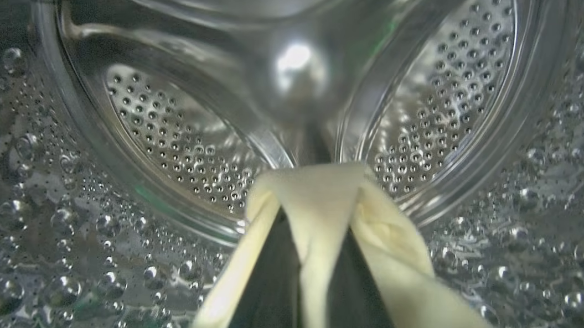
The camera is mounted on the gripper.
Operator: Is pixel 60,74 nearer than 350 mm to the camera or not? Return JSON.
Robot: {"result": true}
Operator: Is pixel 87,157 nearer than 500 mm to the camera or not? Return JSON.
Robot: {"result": true}
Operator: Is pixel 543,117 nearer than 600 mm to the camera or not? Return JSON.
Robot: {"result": true}
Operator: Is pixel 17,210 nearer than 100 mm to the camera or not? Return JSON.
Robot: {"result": false}
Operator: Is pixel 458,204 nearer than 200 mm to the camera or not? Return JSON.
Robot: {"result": false}
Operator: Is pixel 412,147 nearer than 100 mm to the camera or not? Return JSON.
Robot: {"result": false}
